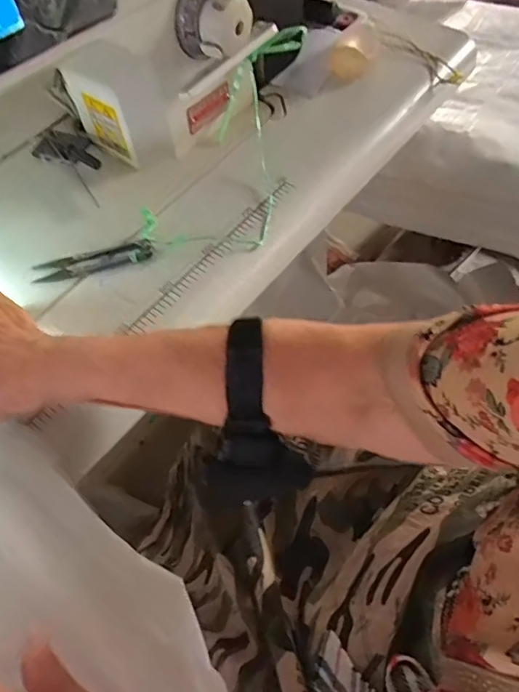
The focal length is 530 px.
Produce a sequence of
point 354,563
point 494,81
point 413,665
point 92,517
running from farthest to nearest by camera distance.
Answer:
point 494,81, point 354,563, point 92,517, point 413,665

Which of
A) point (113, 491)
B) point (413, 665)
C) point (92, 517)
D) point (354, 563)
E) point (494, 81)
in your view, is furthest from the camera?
point (113, 491)

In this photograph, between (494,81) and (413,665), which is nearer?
(413,665)

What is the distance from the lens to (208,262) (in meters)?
0.425

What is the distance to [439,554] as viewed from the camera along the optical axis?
1.154 ft

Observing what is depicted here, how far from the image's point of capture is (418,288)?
89.4 centimetres

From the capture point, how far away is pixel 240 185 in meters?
0.460

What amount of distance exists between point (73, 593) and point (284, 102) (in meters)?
0.448

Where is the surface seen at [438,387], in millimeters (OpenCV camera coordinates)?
(91, 21, 266)

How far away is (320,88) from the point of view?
0.502 metres

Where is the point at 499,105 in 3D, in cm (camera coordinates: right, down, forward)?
(31.4, -31.4, 68.7)

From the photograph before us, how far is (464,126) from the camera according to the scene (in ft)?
2.215

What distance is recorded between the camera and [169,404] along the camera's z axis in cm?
32.0

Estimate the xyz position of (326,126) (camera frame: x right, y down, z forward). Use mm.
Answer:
(63, -206, 494)

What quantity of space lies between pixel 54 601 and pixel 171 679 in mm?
83

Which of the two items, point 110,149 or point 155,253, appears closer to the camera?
point 155,253

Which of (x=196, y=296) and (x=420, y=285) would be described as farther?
(x=420, y=285)

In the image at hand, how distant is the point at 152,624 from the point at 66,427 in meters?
0.137

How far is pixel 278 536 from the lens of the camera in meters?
0.501

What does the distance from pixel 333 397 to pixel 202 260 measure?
18.1cm

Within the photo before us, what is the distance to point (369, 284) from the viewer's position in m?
0.949

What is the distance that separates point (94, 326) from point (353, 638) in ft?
0.951

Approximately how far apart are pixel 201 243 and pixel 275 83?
0.202 meters
